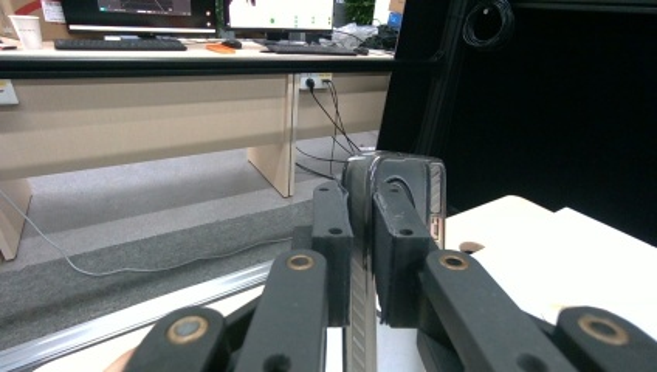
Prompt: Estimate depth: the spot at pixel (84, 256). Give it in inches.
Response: 53.7 inches.

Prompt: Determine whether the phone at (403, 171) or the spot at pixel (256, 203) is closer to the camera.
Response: The phone at (403, 171).

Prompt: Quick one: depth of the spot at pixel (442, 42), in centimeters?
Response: 132.5 centimeters.

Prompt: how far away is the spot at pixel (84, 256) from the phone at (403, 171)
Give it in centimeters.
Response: 163.5 centimeters.

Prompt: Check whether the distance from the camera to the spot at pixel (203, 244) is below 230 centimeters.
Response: Yes.

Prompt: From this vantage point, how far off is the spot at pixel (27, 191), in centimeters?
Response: 163.1 centimeters.

